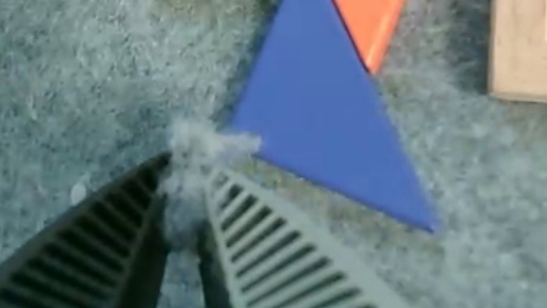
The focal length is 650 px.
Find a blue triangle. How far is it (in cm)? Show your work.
Pixel: (311, 103)
Endpoints: (261, 145), (375, 88)
Size in pixels = √((375 - 261)² + (145 - 88)²) = 127 px
Actual size ≈ 2.7 cm
Depth = focal length × actual size / size in pixels = 650 × 2.7 / 127 = 13.8 cm
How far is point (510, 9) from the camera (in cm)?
13.0
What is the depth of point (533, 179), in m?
0.130
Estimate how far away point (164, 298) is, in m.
0.151
